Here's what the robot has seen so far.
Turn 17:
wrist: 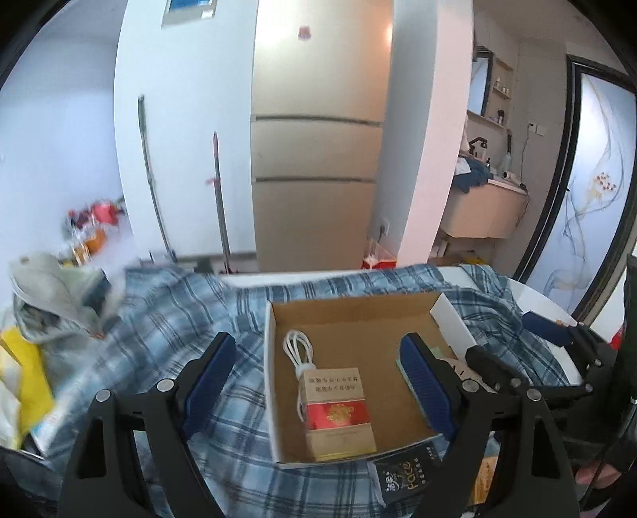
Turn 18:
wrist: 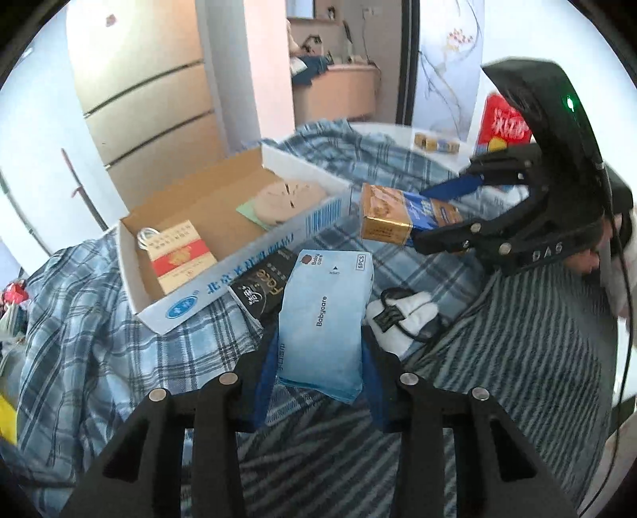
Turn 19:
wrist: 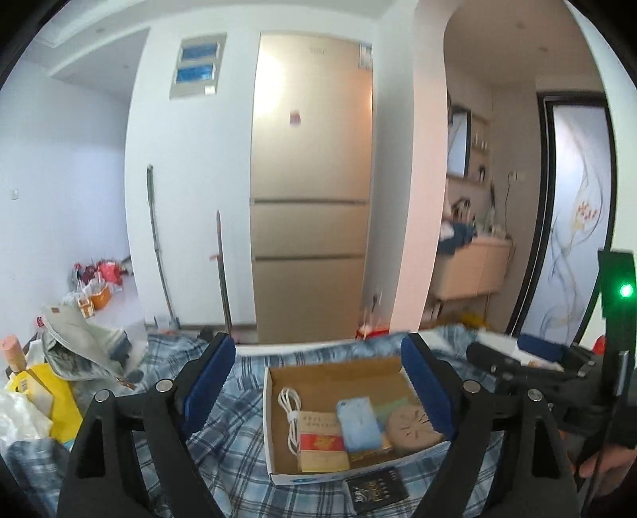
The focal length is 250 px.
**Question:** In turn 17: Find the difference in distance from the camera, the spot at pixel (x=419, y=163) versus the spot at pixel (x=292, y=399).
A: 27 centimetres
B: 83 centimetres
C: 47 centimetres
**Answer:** B

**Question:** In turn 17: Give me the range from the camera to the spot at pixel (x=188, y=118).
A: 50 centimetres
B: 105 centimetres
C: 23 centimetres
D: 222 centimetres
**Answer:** B

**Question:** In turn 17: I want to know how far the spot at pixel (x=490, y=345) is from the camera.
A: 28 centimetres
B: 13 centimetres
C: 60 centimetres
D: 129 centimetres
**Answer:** A

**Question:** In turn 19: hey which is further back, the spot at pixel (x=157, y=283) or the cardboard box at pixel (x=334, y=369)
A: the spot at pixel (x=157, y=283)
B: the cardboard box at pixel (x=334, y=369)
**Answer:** A

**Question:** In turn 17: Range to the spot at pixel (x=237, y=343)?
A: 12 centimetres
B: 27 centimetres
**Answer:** B

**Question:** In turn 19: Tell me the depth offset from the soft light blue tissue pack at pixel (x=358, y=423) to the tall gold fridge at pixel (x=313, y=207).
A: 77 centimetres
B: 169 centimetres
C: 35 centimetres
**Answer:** A

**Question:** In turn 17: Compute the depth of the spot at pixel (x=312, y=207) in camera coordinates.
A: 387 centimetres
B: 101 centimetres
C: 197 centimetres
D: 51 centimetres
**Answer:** B

